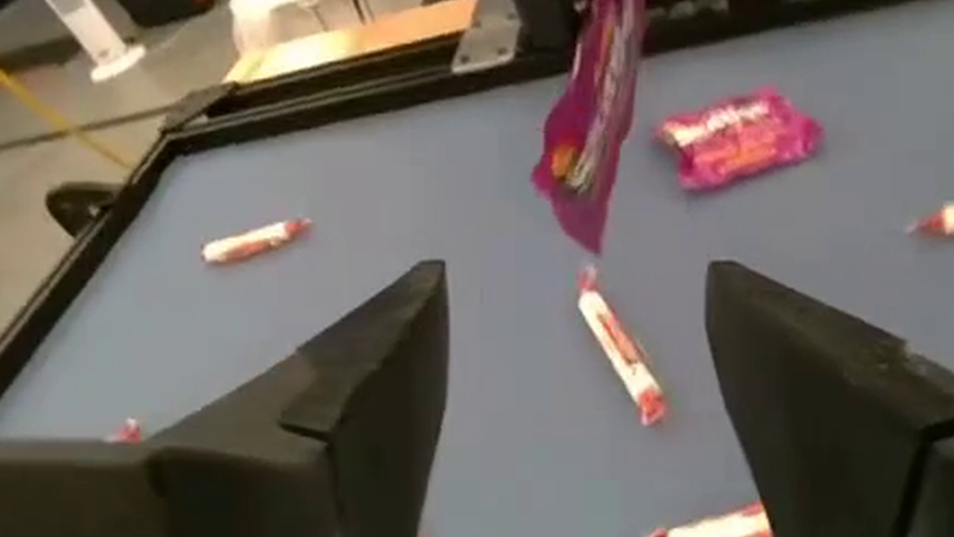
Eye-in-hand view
depth of the magenta packet at x=745, y=134
Report lengths in cm. Digits only. 40.3
Before I do anything, I need to know how wide the magenta packet at x=745, y=134 is. Report lengths in cm. Digits only. 7.5
